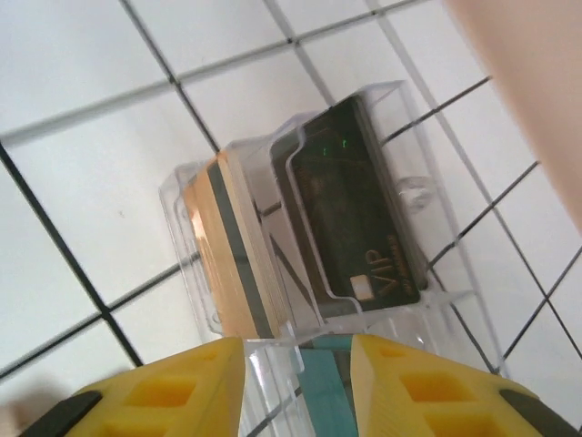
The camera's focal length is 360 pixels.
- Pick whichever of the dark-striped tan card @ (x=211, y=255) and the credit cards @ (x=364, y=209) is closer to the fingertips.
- the credit cards
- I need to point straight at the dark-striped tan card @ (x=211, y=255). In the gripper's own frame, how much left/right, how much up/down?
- left by 4.4 cm, down by 2.7 cm
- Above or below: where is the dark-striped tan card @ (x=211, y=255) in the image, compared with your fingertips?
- above
